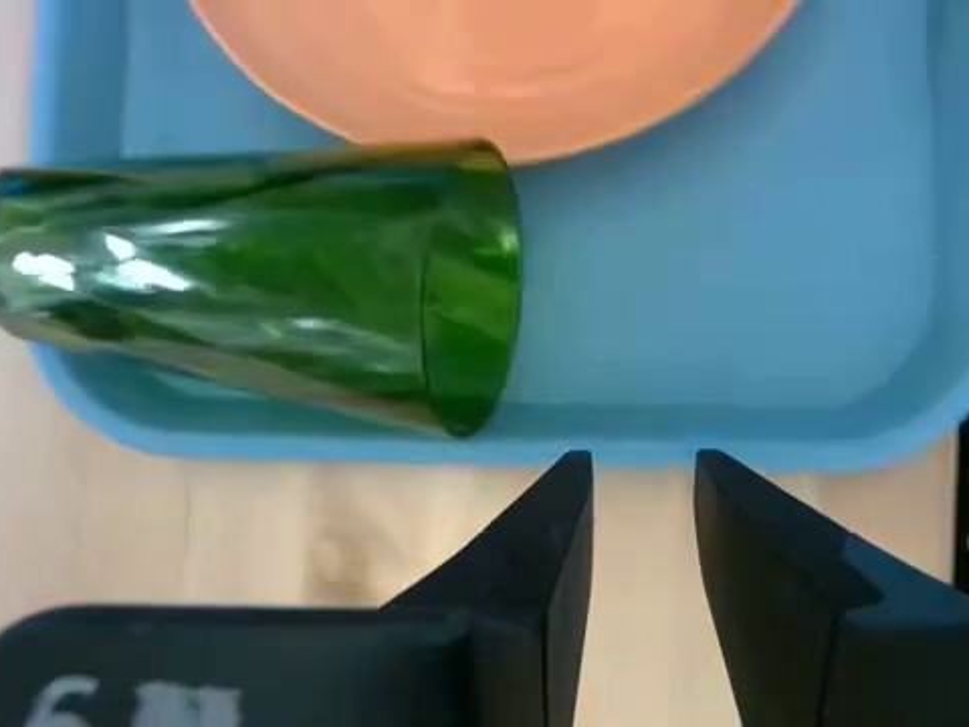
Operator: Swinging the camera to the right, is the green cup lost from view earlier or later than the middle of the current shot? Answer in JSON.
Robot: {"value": "earlier"}
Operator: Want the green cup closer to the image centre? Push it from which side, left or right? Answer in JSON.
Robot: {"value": "left"}
